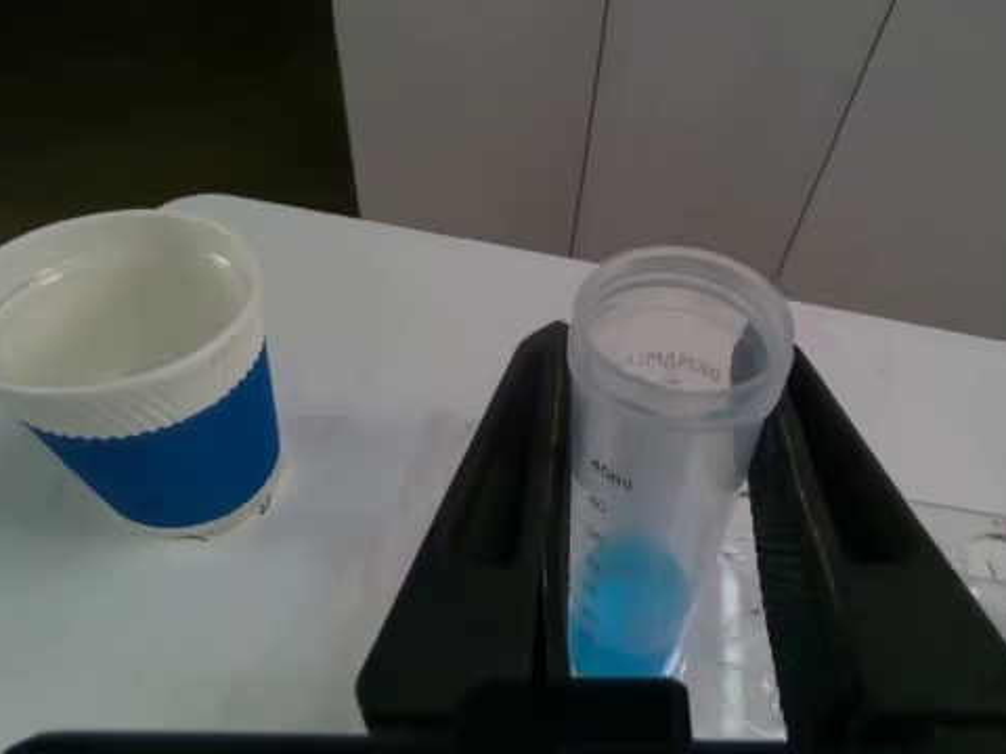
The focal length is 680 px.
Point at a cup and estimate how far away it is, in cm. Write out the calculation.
Position in the image: (99, 325)
Edge pixels: (56, 453), (243, 243)
Apparent size = √((243 − 56)² + (453 − 243)²) = 281 px
Real size ≈ 7.9 cm
Depth = focal length × real size / apparent size = 680 × 7.9 / 281 = 19.1 cm
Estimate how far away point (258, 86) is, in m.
1.962
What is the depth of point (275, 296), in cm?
32.6
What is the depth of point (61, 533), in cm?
23.4
